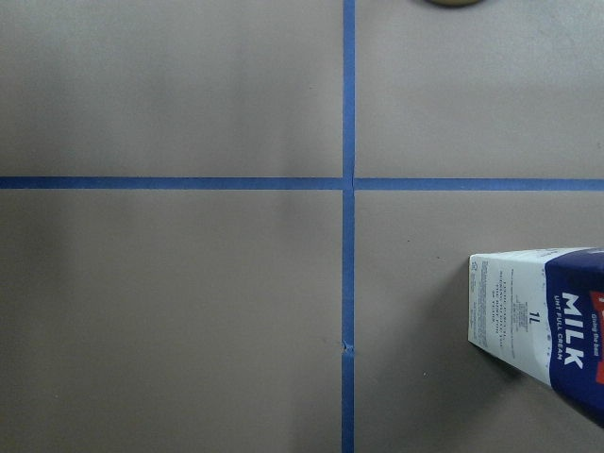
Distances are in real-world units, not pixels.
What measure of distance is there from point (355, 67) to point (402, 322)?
20.9cm

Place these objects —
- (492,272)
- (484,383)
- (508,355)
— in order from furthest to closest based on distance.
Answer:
(484,383)
(492,272)
(508,355)

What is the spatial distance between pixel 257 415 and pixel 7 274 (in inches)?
9.13

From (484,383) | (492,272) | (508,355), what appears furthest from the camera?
(484,383)

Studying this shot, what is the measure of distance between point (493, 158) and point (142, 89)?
289mm

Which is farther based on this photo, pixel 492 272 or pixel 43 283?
pixel 43 283

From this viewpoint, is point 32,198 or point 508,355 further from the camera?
point 32,198

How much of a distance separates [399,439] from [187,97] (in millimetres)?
324

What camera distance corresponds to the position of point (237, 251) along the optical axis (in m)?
0.354

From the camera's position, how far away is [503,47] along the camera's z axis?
35.6cm

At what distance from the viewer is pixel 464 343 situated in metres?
0.354

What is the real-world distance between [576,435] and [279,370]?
245mm

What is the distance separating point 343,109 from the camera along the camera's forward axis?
0.355 meters

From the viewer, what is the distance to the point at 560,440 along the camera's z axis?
35.3cm

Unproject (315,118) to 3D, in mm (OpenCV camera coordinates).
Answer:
(11, -90, 355)

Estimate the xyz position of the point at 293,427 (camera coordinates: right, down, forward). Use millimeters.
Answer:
(-8, 160, 352)

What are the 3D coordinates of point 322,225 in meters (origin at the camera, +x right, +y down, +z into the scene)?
(0.016, -0.003, 0.354)

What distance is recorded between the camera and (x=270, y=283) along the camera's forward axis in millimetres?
354

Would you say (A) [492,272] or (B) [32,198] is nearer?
(A) [492,272]

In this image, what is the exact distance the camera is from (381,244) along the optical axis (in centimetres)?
35.4

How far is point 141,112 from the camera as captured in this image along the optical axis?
35.5 cm

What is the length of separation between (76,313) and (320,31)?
0.301 meters

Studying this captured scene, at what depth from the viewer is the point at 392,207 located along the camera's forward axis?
1.164 ft
